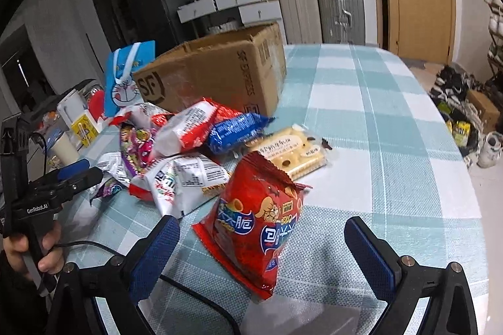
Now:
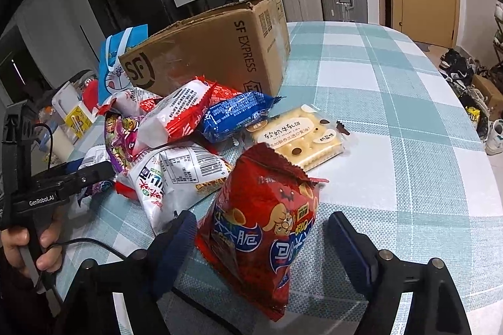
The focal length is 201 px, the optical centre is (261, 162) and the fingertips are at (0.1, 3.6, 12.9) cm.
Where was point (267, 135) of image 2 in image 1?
[262, 149]
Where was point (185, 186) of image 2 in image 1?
[193, 189]
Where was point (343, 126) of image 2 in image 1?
[327, 142]
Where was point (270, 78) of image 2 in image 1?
[267, 101]
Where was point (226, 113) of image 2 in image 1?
[228, 130]
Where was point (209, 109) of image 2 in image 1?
[214, 126]
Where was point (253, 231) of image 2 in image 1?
[248, 217]
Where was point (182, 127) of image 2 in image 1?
[193, 140]
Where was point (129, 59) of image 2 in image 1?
[142, 76]
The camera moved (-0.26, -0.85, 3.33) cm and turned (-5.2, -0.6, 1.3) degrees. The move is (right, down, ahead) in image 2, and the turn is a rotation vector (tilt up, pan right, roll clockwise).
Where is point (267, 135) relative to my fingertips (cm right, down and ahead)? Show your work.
Same point in image 1: (262, 149)
Lens distortion: small
Without the rotation = (262, 149) rotated by (5.2, 0.6, -1.3) degrees = (264, 130)
Disparity in y = 130 − 135 = -5 px, too small to triangulate
Depth ≈ 17.5 cm
Right of the camera = (x − centre x) × depth ÷ focal length = (267 − 261) × 17.5 ÷ 201 = 0.5 cm
Down from the camera = (y − centre y) × depth ÷ focal length = (135 − 162) × 17.5 ÷ 201 = -2.4 cm
Offset = (right, down, depth) − fingertips = (0.5, -2.4, 17.5) − (0.1, 3.6, 12.9) = (0.4, -6.0, 4.6) cm
Between the fingers? no
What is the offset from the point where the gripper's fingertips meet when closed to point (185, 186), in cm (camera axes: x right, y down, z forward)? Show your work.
Same point in image 1: (193, 189)
Lens distortion: small
Without the rotation = (193, 189) rotated by (5.2, 0.6, -1.3) degrees = (196, 172)
Disparity in y = 172 − 186 = -14 px
Pixels from centre = 172 − 162 = 10 px
Depth = (focal length × move down − pixels from centre × move ahead) ÷ disparity = (201 × (-0.85) − 10 × 3.33) ÷ (-14) = (-170.85 − 33.3) ÷ (-14) = -204.15 ÷ (-14) = 14.6 cm
Right of the camera ≈ -5.9 cm
Down from the camera ≈ 1.8 cm
Offset = (right, down, depth) − fingertips = (-5.9, 1.8, 14.6) − (0.1, 3.6, 12.9) = (-6.0, -1.8, 1.7) cm
Between the fingers? no
